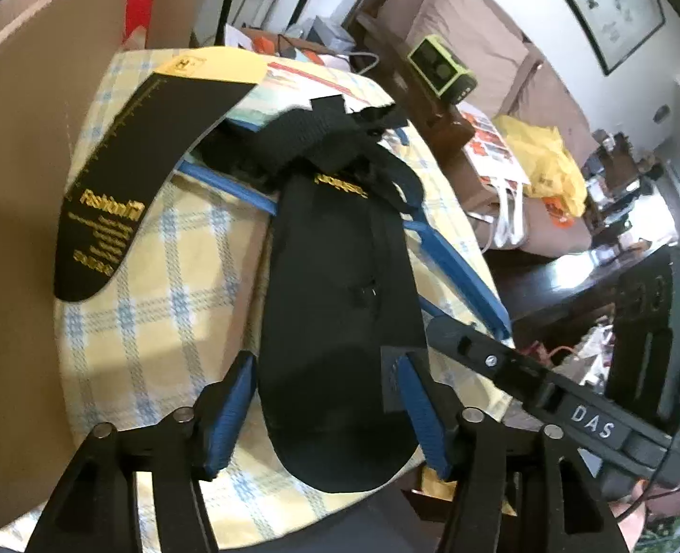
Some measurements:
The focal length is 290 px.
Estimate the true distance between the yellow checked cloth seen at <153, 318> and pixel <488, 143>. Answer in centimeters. 76.8
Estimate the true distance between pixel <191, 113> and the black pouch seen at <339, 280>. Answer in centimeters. 12.7
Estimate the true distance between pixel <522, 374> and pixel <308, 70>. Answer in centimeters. 33.5
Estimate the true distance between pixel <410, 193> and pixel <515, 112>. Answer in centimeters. 128.7
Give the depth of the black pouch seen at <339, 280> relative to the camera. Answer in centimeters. 14.4
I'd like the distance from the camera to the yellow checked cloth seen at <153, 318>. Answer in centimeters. 12.0
